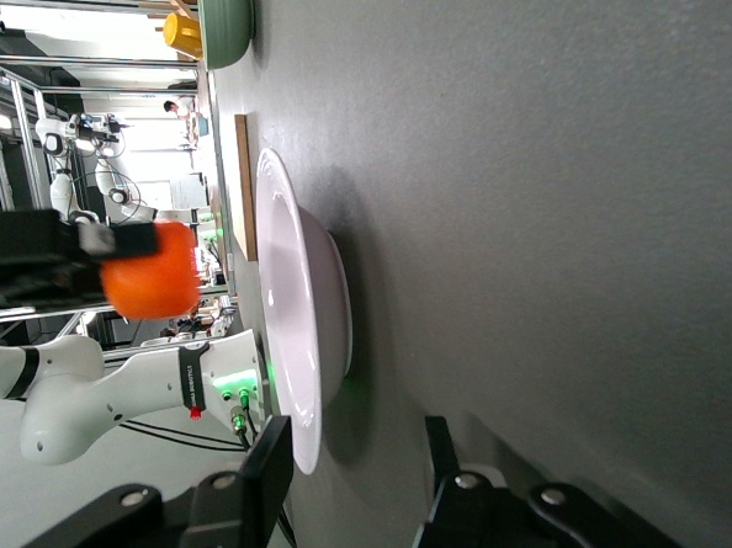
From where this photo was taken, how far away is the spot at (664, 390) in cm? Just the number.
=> 9.1
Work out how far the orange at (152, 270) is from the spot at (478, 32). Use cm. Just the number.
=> 30.8
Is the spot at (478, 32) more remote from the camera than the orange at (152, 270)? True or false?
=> false
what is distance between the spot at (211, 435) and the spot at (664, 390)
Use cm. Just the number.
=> 101.4
